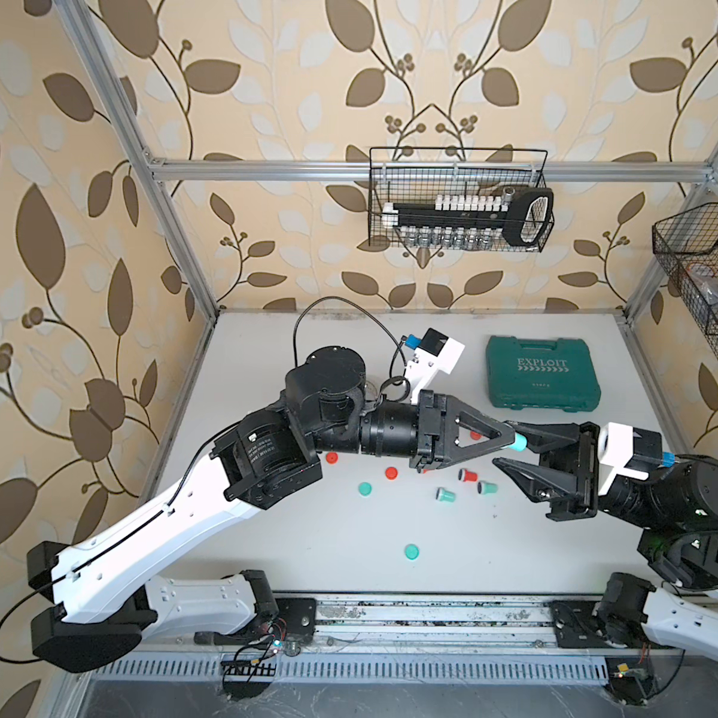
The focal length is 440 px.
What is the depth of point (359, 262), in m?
1.140
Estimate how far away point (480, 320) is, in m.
1.218
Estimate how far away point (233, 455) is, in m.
0.427
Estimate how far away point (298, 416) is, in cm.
39.9
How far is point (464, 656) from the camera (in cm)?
72.7
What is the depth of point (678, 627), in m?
0.600
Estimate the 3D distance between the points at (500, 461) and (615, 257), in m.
0.878
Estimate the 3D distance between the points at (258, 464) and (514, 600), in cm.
61.2
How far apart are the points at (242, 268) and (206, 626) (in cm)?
83.8
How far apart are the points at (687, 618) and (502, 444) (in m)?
0.426
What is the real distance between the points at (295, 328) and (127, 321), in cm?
63.5
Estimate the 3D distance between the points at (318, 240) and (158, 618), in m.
0.834
